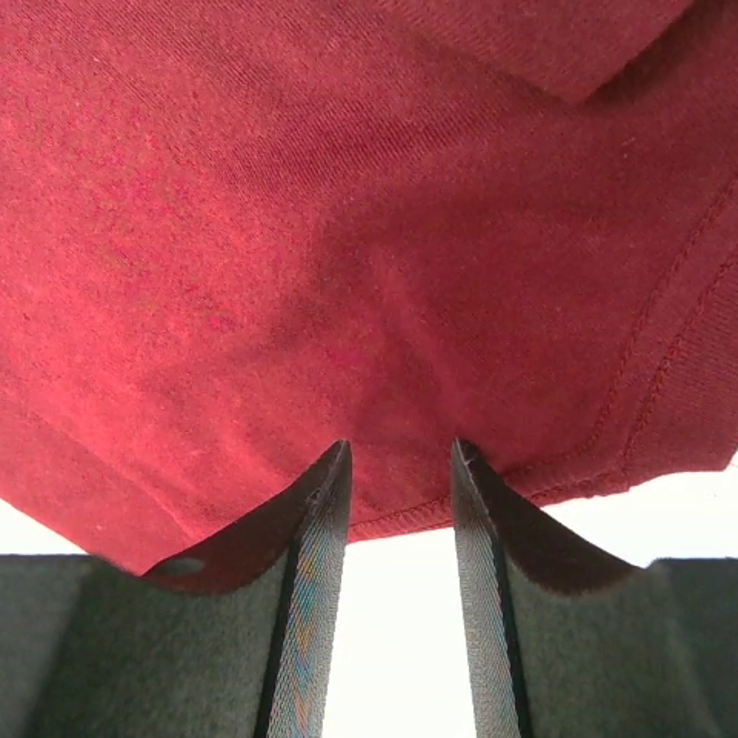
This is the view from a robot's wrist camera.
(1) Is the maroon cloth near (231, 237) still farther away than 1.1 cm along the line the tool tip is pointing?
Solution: Yes
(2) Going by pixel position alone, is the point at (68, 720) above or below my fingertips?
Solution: In the picture, the point at (68, 720) is below the fingertips.
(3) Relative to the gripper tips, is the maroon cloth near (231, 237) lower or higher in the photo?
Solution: In the photo, the maroon cloth near (231, 237) appears higher than the gripper tips.
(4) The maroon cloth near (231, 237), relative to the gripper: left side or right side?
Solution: My answer: left.
